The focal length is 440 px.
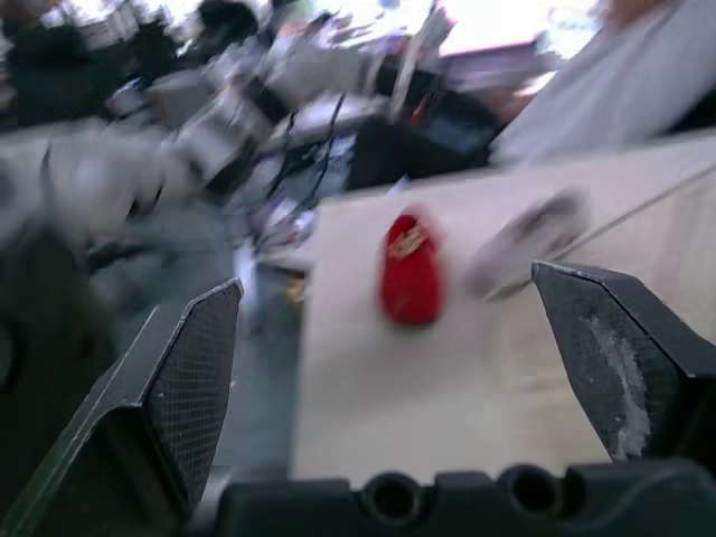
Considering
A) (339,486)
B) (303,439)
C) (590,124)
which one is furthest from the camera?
(590,124)

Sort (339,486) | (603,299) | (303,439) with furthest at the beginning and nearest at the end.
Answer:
(303,439), (603,299), (339,486)

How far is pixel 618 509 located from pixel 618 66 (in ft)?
3.370

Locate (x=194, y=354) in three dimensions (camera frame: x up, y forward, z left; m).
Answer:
(-0.015, 0.074, 0.028)

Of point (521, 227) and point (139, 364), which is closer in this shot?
point (139, 364)

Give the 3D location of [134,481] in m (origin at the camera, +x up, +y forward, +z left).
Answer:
(-0.030, 0.061, 0.032)

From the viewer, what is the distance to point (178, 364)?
0.069 meters

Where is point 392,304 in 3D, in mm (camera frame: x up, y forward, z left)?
(-38, 458, -34)

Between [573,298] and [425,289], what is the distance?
1.248 ft

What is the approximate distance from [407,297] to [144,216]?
0.267m

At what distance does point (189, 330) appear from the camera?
7.4cm

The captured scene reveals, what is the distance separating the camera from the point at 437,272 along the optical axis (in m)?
0.502

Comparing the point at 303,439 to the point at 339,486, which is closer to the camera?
the point at 339,486

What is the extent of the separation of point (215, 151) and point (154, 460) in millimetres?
391

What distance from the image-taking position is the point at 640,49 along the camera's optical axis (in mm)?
824

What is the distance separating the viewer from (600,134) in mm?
882

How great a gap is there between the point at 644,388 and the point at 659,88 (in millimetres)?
1009

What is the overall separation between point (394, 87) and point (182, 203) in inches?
9.33

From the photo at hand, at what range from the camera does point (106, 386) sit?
0.062 metres

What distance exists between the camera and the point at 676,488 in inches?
1.75

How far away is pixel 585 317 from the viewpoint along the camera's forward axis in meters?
0.081

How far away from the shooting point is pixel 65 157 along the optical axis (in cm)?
33.6

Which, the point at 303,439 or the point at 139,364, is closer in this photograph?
the point at 139,364
